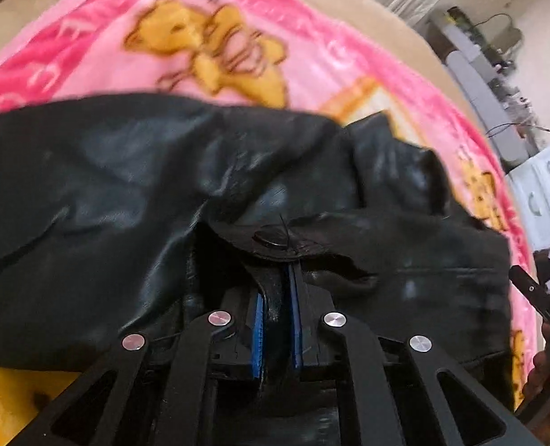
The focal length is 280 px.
Does the black leather jacket at column 105, row 200 appear closer to the camera than the point at column 232, row 321 in this picture? Return JSON.

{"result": false}

What's the depth of the point at column 319, row 188 in this frame in cm? Return JSON.

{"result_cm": 21.0}

Looking at this photo, what's the depth of the point at column 266, row 62 in cm? Return JSON.

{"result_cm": 27.7}

How far apart, point to point, are the black leather jacket at column 105, row 200 and the point at column 266, row 62 in cm? Return JSON.

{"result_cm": 24.3}

The point at column 63, row 240 from the point at column 196, row 96, distance in cm? Return JSON.

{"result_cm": 16.1}

distance camera the point at column 166, row 205
In cm, please. Return JSON.

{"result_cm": 13.8}

